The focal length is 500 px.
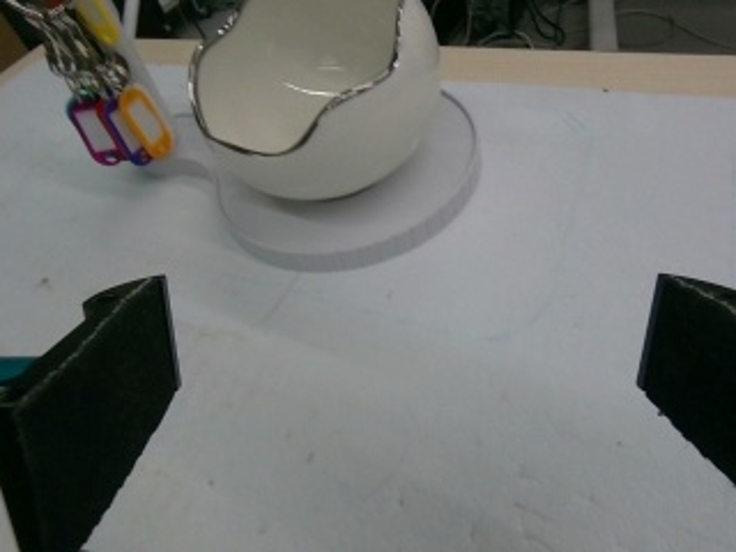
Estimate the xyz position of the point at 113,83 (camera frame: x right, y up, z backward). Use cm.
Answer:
(-15.5, 11.7, -29.9)

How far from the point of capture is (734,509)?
0.174 metres

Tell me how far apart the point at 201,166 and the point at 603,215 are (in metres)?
0.253

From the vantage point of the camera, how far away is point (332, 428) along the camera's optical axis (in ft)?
0.716

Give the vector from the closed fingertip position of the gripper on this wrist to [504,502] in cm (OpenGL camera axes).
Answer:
(4.5, -7.8, -7.5)

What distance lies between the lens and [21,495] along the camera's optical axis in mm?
56

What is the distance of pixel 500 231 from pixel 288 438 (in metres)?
0.151

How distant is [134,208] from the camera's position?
13.57 inches

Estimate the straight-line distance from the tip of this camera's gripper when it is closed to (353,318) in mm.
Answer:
141

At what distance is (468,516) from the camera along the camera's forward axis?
0.187 meters

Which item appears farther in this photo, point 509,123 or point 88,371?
point 509,123

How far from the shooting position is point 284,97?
12.21 inches

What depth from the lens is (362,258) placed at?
0.267 metres

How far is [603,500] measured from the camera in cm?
18.2

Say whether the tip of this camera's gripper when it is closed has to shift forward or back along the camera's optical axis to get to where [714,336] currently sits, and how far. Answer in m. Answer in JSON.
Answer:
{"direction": "back", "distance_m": 0.035}

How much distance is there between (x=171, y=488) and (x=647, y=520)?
0.614ft

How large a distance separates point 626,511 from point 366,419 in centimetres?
10.2

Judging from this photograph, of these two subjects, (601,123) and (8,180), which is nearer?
(601,123)

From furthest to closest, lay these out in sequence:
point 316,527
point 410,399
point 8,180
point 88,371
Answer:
point 8,180, point 410,399, point 316,527, point 88,371

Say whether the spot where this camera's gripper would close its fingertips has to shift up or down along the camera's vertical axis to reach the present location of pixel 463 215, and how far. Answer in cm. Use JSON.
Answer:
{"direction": "up", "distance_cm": 4.0}

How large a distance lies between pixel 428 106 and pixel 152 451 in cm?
21.2

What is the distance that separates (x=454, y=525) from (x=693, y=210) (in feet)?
0.635

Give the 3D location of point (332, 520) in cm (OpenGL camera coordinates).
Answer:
(-1.4, -9.6, -19.5)

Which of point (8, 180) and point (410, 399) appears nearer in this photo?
point (410, 399)

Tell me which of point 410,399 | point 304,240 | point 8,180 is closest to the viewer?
point 410,399

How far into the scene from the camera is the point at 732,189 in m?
0.257

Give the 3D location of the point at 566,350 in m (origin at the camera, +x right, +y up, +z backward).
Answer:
(0.086, -0.033, -0.220)
